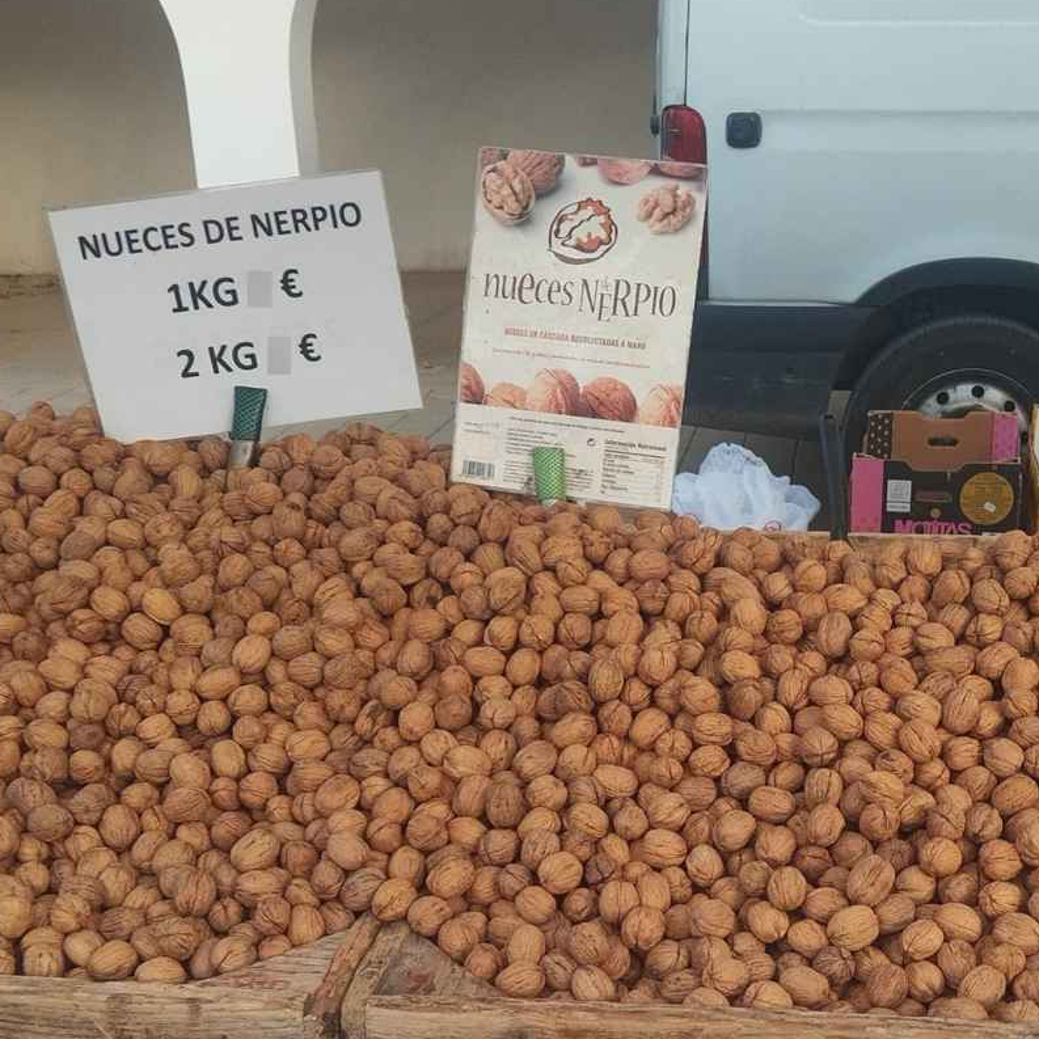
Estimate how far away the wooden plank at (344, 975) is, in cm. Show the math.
Edge pixels: (360, 918), (323, 1038)
True size ≈ 17.0 cm
Size in the image = √((360 − 323)² + (1038 − 918)²) = 126 px
Focal length ≈ 1270 px
Depth = focal length × true size ÷ size in the image = 1270 × 17.0 ÷ 126 = 171.3 cm
